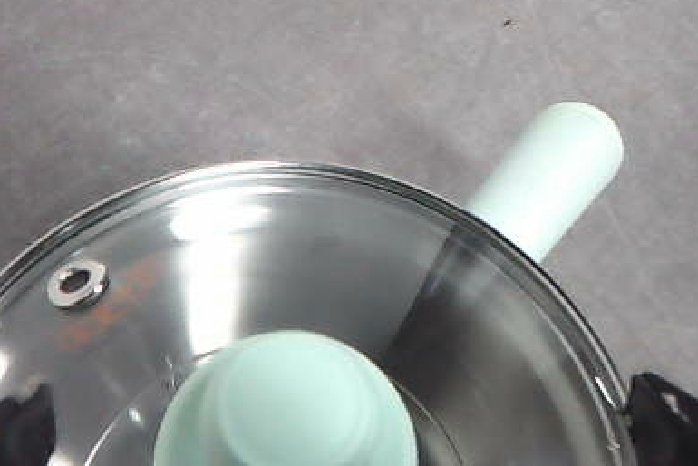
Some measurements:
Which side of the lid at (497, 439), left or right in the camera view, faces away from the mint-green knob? right
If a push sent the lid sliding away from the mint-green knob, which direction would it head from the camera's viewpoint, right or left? right
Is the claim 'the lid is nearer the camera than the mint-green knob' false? yes
